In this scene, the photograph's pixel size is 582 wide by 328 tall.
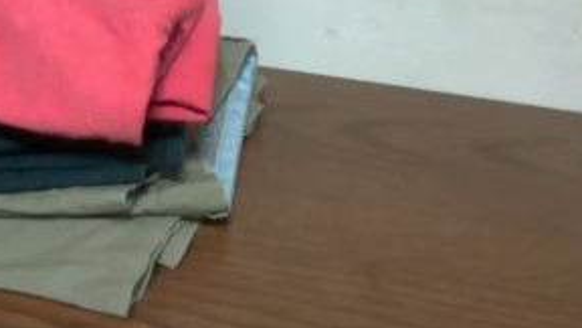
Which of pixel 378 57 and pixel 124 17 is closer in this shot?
pixel 124 17

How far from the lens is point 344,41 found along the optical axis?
59.6 centimetres

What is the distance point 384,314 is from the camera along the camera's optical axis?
13.87 inches

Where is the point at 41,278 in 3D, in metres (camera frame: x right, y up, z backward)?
(-0.127, -0.058, -0.337)

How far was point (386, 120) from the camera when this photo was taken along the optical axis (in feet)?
1.807

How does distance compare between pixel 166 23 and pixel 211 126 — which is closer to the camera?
pixel 166 23

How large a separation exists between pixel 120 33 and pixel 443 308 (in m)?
0.229

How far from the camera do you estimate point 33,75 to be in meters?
0.343

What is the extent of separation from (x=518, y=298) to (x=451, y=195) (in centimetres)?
10.5

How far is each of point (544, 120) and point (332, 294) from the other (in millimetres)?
331

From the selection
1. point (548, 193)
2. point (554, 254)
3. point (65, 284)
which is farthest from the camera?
point (548, 193)

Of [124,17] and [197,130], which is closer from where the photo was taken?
[124,17]

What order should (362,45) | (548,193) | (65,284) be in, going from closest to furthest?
(65,284) → (548,193) → (362,45)

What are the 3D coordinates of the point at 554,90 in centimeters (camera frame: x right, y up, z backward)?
(24.8, 6.9, -60.8)

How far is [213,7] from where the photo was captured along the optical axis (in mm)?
408

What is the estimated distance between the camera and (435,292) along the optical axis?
0.372 m

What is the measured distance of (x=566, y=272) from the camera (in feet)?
1.328

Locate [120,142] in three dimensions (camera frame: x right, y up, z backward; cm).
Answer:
(-8.9, 1.1, -34.9)

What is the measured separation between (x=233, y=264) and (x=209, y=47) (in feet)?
0.420

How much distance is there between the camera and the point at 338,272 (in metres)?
0.378

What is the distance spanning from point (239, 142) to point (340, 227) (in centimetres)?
9.5

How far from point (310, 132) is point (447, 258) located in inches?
6.41

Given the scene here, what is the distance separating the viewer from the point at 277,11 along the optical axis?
23.04 inches
